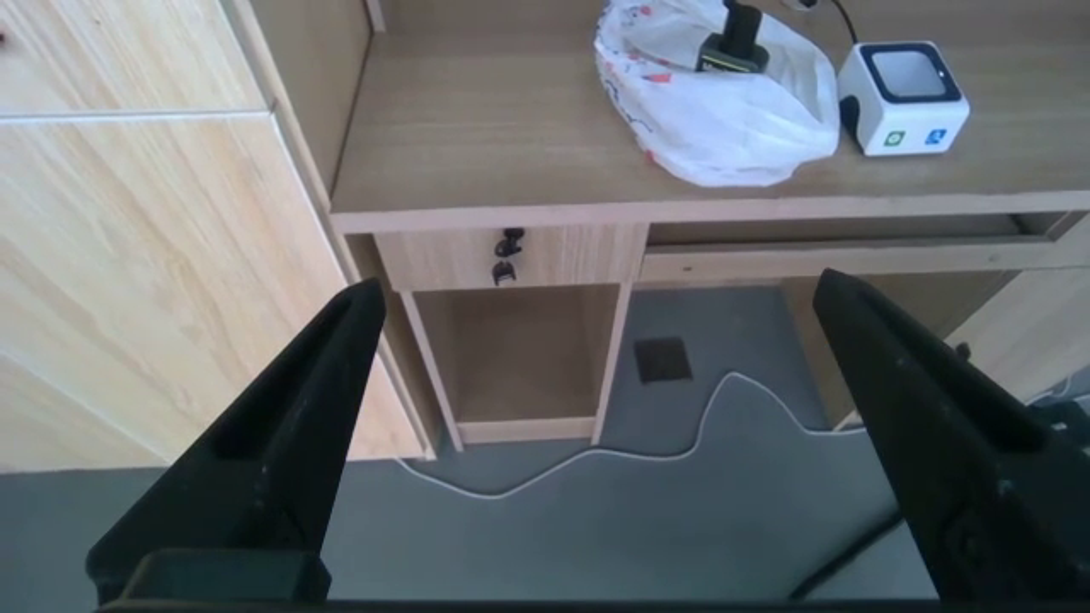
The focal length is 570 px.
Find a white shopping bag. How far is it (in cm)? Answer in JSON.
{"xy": [683, 138], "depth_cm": 54.4}
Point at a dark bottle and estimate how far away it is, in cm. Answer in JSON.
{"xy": [738, 40], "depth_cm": 52.6}
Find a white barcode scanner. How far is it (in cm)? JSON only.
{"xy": [913, 94], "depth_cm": 57.8}
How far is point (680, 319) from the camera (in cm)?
129.7
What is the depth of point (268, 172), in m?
0.502
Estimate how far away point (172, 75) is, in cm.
42.5
